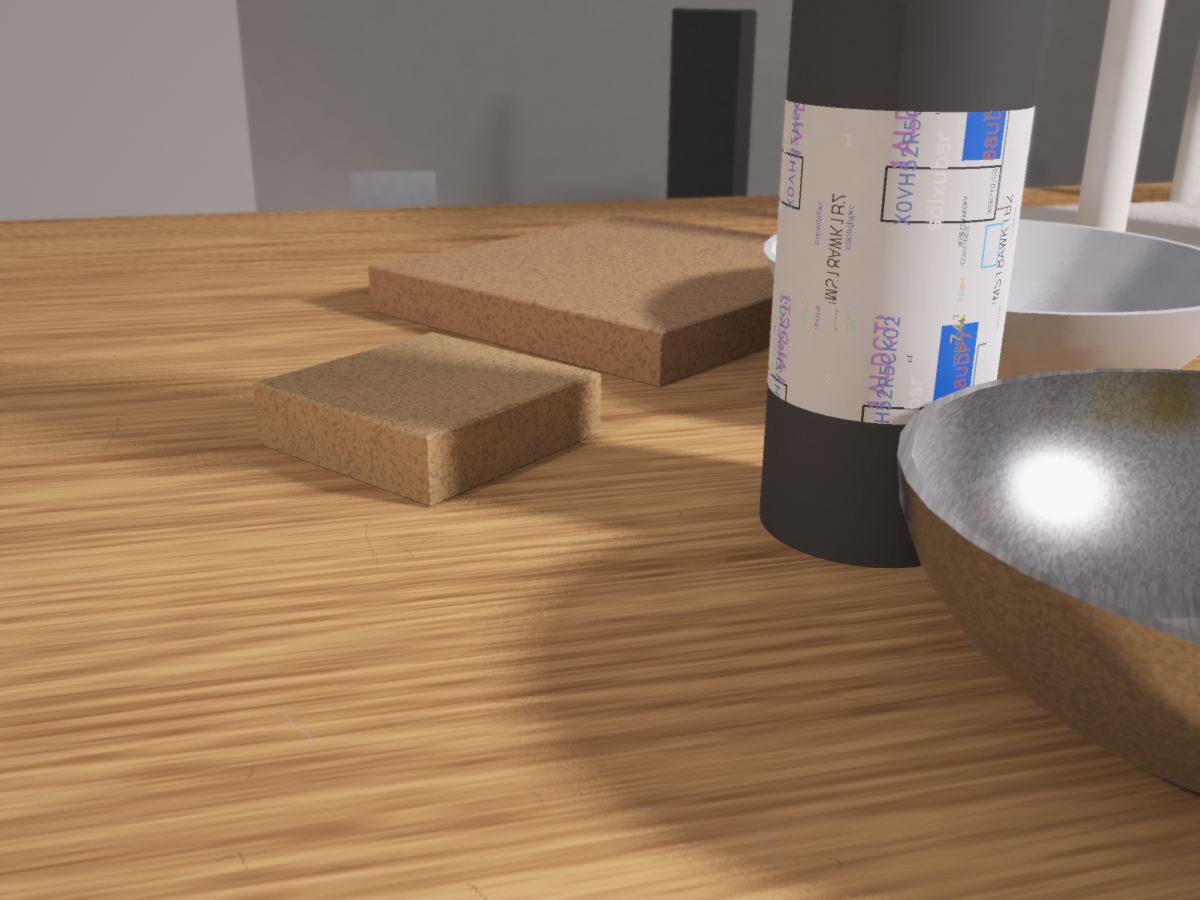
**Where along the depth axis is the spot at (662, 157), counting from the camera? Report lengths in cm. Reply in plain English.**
I'd estimate 417.6 cm.

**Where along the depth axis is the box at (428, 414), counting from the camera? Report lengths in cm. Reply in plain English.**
I'd estimate 34.6 cm.

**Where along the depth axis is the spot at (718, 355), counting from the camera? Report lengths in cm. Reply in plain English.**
I'd estimate 46.8 cm.

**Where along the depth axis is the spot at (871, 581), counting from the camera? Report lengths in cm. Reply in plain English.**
I'd estimate 29.6 cm.

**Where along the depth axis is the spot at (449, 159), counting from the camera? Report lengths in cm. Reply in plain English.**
I'd estimate 472.0 cm.

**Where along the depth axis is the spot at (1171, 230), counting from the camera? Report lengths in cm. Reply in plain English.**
I'd estimate 73.6 cm.

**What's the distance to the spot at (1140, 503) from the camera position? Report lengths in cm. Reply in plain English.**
It's 29.5 cm away.

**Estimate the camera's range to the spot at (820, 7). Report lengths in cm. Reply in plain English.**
Roughly 26.8 cm from the viewpoint.

